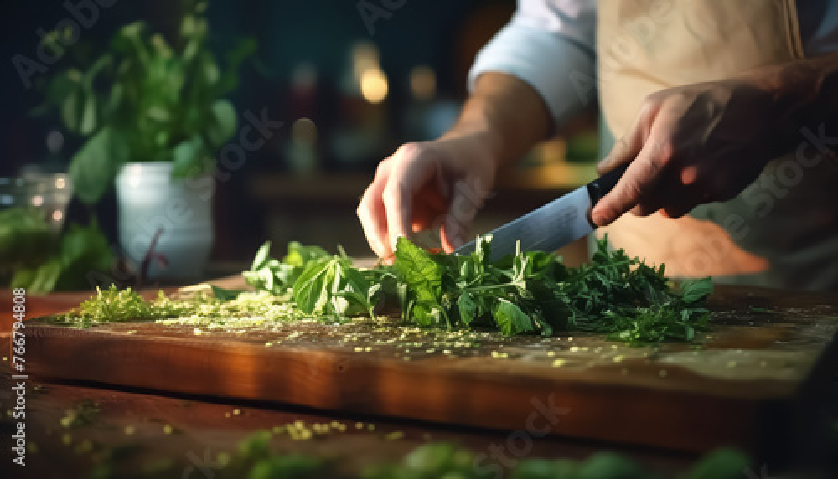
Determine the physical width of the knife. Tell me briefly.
Probably around 4 cm.
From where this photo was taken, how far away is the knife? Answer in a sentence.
Its depth is about 109 cm.
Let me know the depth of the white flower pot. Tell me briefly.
131 cm from the camera.
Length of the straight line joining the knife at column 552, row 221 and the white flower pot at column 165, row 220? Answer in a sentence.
My estimate is 43 cm.
